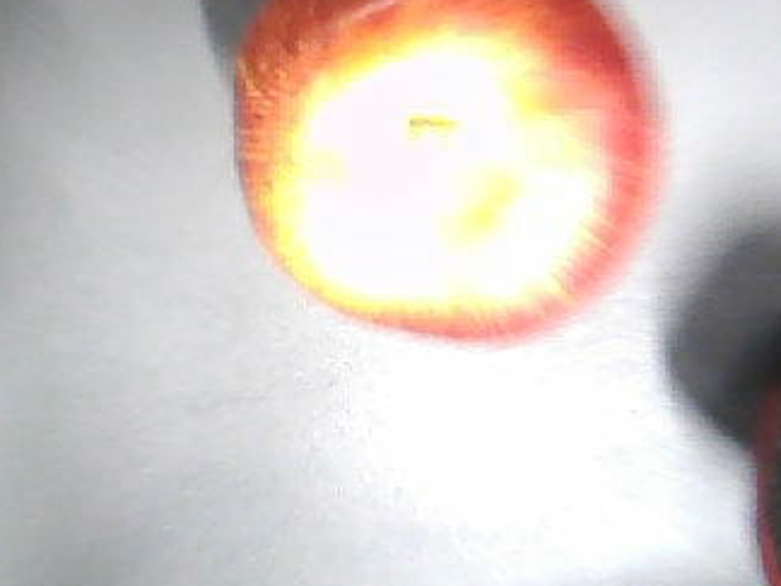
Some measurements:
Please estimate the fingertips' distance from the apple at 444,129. About 2.6 in
